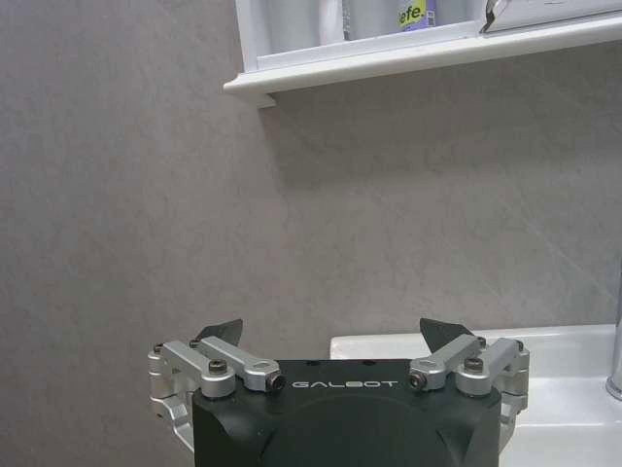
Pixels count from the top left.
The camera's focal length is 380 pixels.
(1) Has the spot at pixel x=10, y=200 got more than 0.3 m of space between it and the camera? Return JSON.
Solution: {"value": true}
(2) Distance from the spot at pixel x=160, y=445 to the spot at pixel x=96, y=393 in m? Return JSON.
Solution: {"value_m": 0.155}
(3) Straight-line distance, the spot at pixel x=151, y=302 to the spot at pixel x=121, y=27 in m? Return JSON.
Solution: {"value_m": 0.437}
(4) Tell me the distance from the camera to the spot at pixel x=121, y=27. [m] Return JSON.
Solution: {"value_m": 0.573}
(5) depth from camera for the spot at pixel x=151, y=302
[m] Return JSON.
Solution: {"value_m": 0.655}
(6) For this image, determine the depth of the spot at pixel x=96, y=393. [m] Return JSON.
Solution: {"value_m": 0.713}
